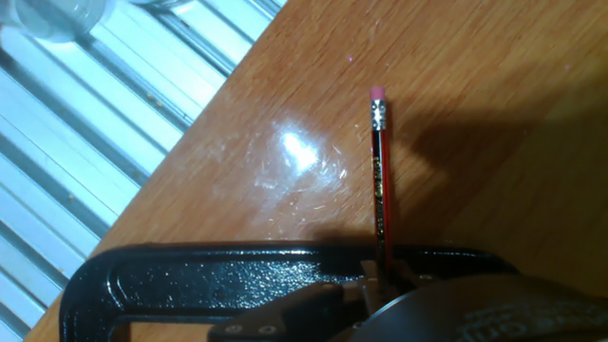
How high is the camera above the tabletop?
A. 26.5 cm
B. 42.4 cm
A
